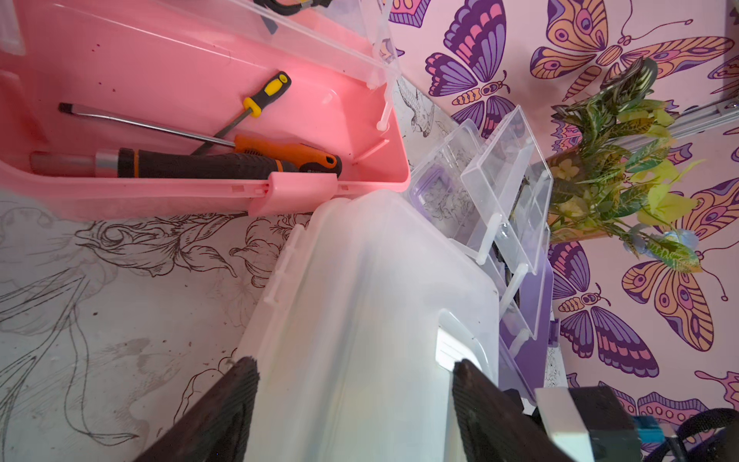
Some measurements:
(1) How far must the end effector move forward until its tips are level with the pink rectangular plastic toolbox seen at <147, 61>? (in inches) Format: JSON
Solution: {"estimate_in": 6.6}
